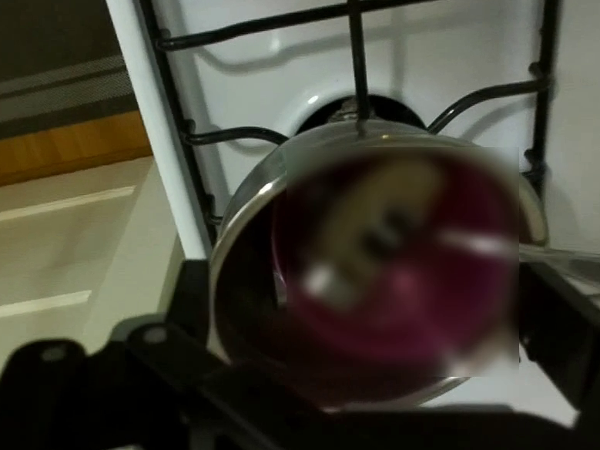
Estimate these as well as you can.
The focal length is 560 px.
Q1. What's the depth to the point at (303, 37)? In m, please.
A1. The depth is 0.355 m.

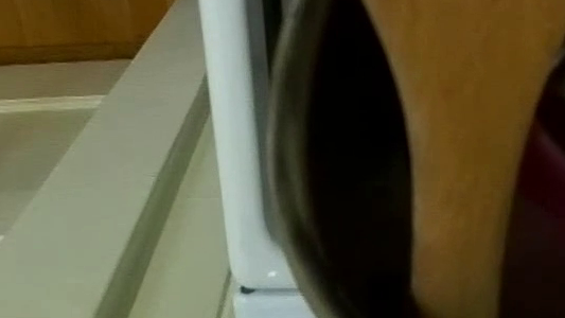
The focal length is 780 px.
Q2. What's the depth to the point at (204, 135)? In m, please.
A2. The depth is 0.726 m.

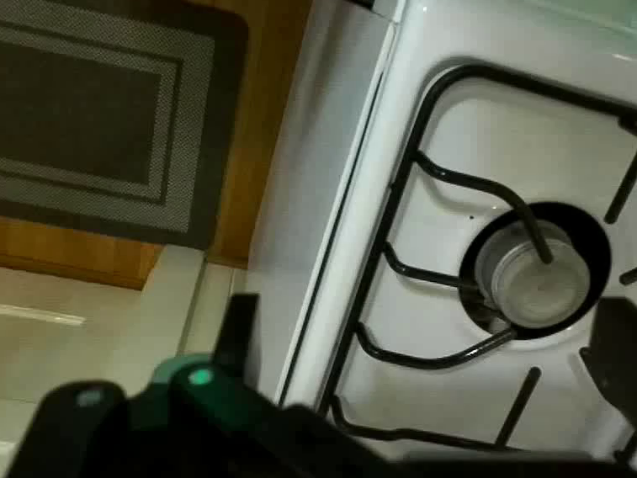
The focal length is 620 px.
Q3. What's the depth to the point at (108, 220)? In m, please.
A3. The depth is 1.323 m.

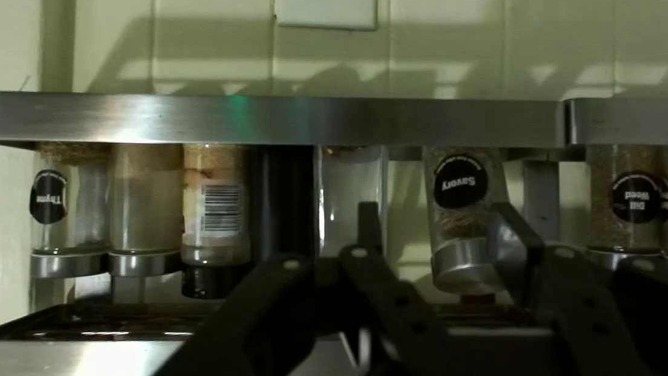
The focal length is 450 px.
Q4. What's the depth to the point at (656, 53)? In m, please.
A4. The depth is 0.316 m.

